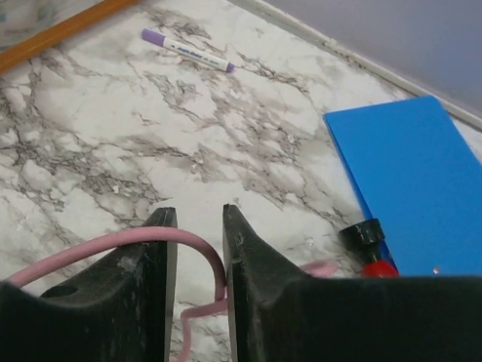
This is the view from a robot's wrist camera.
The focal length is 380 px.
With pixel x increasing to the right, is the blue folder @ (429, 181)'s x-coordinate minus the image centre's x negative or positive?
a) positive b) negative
a)

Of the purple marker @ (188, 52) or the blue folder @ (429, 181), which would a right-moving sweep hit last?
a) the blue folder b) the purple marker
a)

